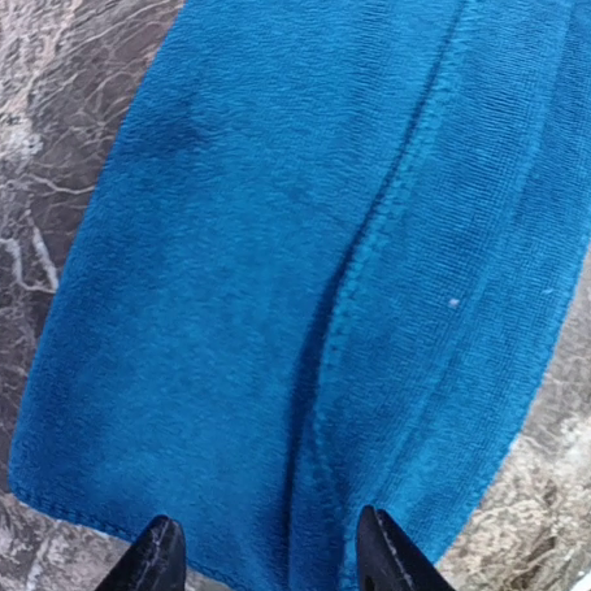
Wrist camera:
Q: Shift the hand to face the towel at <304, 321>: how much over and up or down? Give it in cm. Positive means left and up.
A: -0.9, 3.4
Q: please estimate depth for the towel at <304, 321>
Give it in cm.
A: 11.6
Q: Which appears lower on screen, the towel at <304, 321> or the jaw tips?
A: the jaw tips
